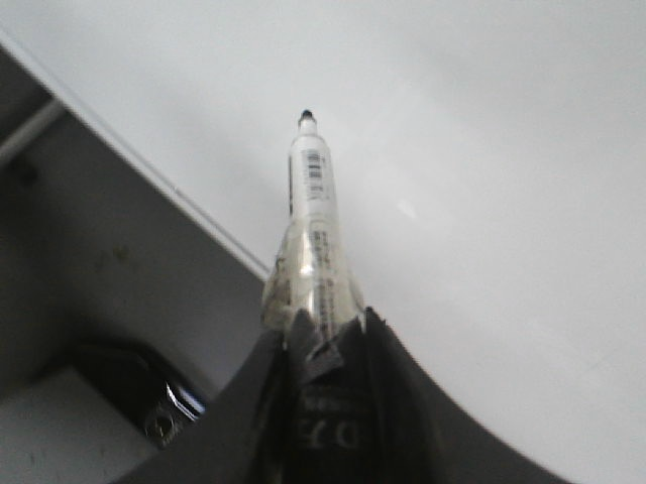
Query: In this picture, how far from the camera is the spot at column 626, row 38? Report lengths in cm.
Result: 26.3
Query: How far away does the spot at column 150, row 234 sit from the point where this was shot? Report lengths in cm.
Result: 97.3
Query: In this image, which is closer: the spot at column 419, row 136 or the spot at column 154, row 341?
Result: spot at column 419, row 136
Query: How far is the spot at column 390, row 432 from where the picture was taken? Report lengths in cm.
Result: 7.2
Query: The spot at column 227, row 284 nearer to the lens than the spot at column 348, row 431? (yes/no)
Result: no
